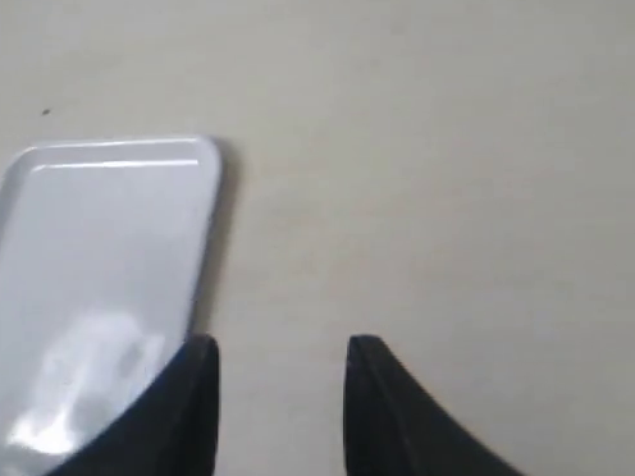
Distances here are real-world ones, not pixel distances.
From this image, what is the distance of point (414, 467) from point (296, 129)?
32.3 centimetres

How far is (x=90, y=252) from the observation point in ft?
1.359

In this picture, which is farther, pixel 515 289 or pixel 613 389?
pixel 515 289

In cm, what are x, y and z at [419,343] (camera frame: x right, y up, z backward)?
(4.7, -4.9, -30.1)

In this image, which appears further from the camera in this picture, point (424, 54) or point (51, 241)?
point (51, 241)

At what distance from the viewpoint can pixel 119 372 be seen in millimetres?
366

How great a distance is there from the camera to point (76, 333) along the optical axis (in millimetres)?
392

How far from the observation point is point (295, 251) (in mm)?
350

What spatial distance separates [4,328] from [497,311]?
32.1 centimetres

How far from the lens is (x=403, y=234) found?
32.7 centimetres

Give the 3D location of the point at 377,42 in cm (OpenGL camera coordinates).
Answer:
(3.6, 12.0, -38.6)

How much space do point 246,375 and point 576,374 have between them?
158mm

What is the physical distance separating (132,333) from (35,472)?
9.6 cm

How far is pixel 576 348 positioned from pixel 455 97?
147mm

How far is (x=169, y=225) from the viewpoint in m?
0.393

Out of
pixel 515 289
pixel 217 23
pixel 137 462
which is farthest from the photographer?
pixel 217 23

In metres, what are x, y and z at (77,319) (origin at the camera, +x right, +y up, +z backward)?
(-0.152, -0.051, -0.396)

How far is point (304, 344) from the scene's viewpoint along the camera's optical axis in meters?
0.326

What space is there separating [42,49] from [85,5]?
2.10 inches

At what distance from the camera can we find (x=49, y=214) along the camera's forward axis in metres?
0.447

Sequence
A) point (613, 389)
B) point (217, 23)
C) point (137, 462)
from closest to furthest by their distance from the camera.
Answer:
point (137, 462) < point (613, 389) < point (217, 23)

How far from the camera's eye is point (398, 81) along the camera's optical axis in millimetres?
367

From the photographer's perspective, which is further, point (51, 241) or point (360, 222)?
point (51, 241)
